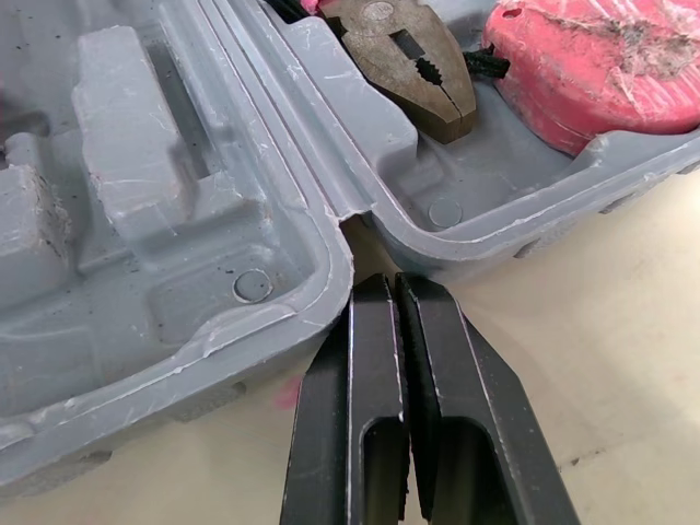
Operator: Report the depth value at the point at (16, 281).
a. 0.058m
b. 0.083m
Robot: b
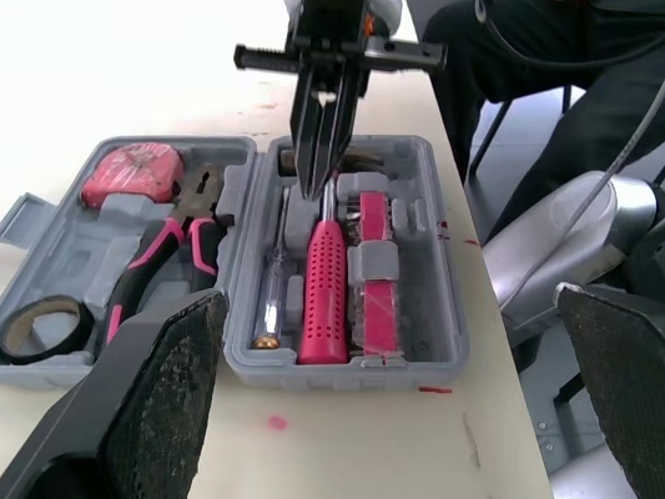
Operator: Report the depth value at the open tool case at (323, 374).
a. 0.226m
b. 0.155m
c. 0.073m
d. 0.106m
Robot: a
